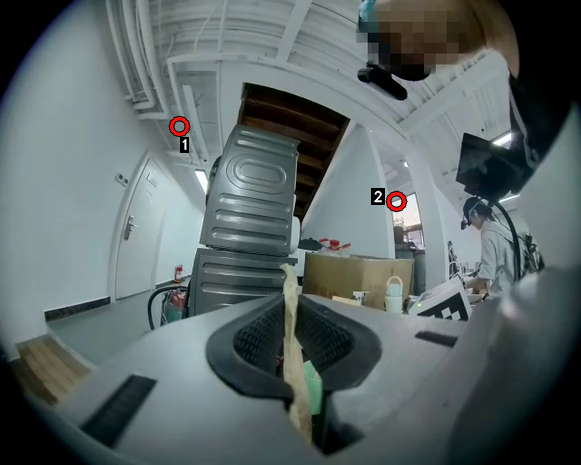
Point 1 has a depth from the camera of 122 cm.
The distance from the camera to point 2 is 315 cm.
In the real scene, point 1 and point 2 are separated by 478 cm, point to point.
